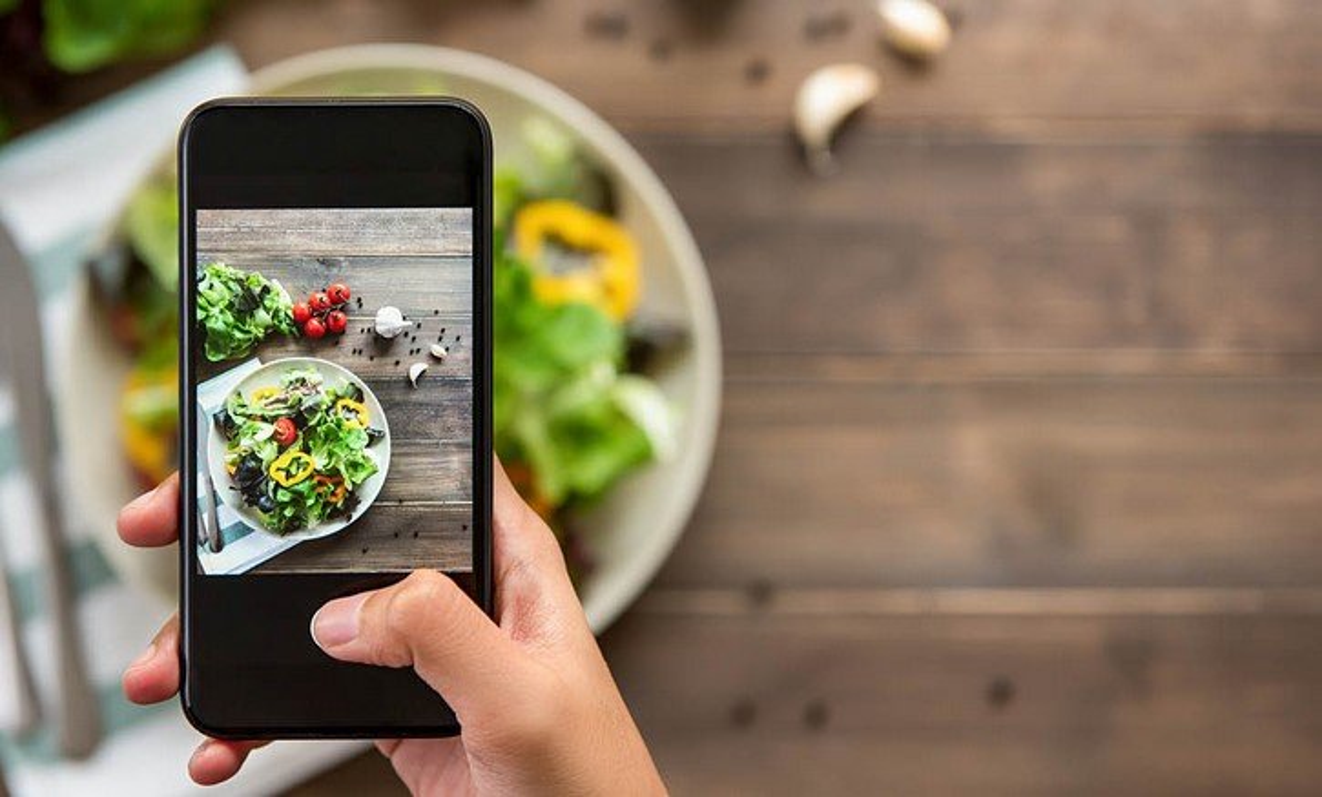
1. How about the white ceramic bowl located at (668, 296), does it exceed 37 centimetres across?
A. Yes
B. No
B. No
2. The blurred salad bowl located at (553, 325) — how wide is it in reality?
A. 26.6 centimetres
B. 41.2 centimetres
A. 26.6 centimetres
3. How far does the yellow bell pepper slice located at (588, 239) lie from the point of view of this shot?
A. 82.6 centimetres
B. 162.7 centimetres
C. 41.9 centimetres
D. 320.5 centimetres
A. 82.6 centimetres
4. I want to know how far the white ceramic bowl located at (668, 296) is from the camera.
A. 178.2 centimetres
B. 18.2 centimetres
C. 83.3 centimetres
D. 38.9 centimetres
C. 83.3 centimetres
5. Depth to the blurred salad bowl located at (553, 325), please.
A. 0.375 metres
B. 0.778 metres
B. 0.778 metres
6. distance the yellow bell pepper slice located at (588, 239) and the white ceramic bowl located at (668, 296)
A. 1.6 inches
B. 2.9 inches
A. 1.6 inches
